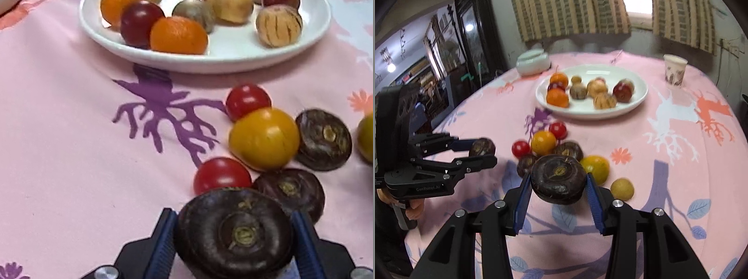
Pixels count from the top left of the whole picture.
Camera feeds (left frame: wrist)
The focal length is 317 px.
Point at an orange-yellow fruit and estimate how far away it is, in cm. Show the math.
Pixel: (264, 138)
Edges: (241, 118), (291, 159)
Apparent size = sqrt((291 - 241)^2 + (159 - 118)^2) = 65 px
Real size: about 3.8 cm
Distance = focal length * real size / apparent size = 317 * 3.8 / 65 = 18.5 cm
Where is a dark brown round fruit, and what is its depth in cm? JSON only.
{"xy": [237, 245], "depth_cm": 9.9}
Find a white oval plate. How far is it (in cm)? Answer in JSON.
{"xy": [235, 42], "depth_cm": 28.1}
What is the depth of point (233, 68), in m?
0.233
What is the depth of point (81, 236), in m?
0.157
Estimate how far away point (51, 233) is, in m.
0.155
